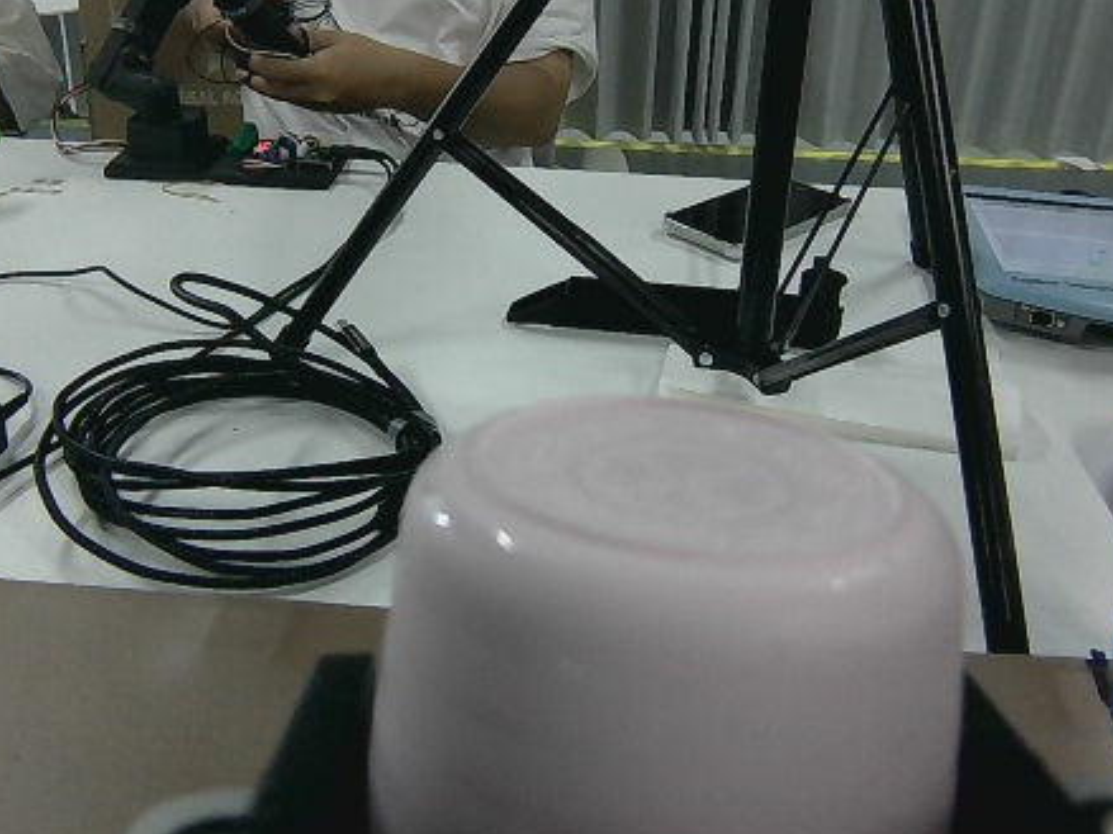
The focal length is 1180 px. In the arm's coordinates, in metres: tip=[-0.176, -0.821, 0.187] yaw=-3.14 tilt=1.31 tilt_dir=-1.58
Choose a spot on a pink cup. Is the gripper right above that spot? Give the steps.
Pink cup: at (665, 647)
Going straight down, the gripper lands at: (629, 703)
Gap right in the image ≈ -0.003 m
Gap up in the image ≈ -0.045 m, after correcting for the viewing angle (in raw pixels, the point is above the landing spot)
Image right, in the arm's axes = (cos(yaw), sin(yaw)) = (cos(-3.14), sin(-3.14)) = (-1.000, -0.002)
Image up, in the arm's axes = (-sin(yaw), cos(yaw)) = (0.002, -1.000)
Move = gap right × image right + gap up × image up = -0.003 × (-1.000, -0.002) + (-0.045) × (0.002, -1.000) = (0.003, 0.045) m
Target = tip + move = (-0.176, -0.821) + (0.003, 0.045) = (-0.173, -0.776) m
Length of the move = √(0.003² + 0.045²) = 0.045 m
Lined up (within 0.02 m)? 0.045 ≥ 0.02, so no
